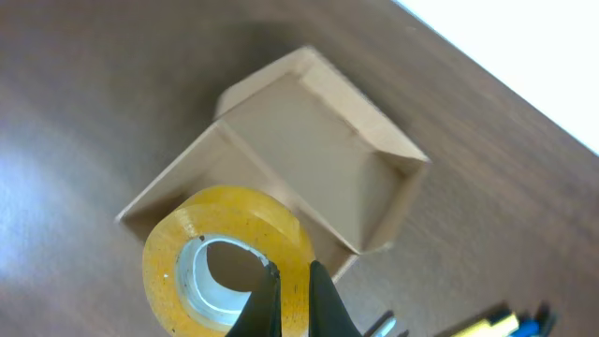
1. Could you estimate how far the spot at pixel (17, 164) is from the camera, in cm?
It's 37.4 cm away.
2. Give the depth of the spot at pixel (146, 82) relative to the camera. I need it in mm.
It's roughly 396 mm from the lens.
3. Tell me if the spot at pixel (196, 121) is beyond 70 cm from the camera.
Nope
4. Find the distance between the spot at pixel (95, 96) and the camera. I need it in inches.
15.3 in or so.
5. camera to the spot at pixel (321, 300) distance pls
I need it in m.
That's 0.068 m.
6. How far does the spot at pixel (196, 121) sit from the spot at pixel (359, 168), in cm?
That's roughly 21.8 cm.
